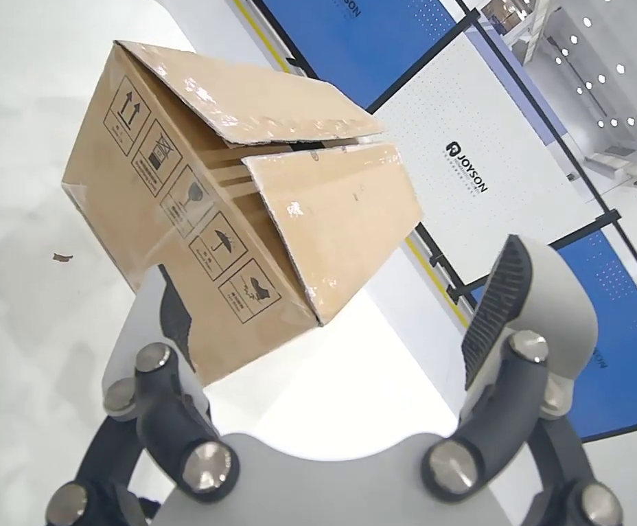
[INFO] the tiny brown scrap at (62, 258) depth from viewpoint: 29.6 centimeters
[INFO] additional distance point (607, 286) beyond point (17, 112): 164.0 centimeters
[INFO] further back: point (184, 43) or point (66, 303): point (184, 43)
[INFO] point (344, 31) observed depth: 223.6 centimeters
